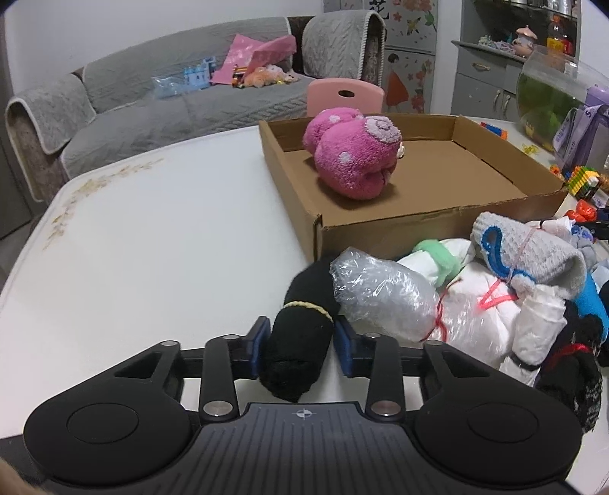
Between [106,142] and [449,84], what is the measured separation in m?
1.674

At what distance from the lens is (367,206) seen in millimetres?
257

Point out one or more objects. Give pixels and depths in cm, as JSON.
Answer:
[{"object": "black sock roll", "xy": [295, 343], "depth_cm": 11.2}]

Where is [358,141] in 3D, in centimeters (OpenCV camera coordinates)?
(4.5, -9.5, 21.5)

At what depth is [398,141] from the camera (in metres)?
0.223

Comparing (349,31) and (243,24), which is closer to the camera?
(349,31)

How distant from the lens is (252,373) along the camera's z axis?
98 millimetres

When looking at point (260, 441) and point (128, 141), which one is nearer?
point (260, 441)

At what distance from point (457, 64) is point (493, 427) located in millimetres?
1662

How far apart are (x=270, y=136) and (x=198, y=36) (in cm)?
141.8

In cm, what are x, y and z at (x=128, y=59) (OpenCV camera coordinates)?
(-92.1, -104.3, 100.0)

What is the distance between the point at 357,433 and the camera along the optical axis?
5.1 centimetres

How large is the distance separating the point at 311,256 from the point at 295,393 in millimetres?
100

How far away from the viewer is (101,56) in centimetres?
97.3

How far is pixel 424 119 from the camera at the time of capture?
365mm

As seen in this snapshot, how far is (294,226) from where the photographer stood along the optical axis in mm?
229

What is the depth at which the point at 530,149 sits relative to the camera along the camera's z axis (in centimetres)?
40.7

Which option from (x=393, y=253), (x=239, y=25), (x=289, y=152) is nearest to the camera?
(x=393, y=253)
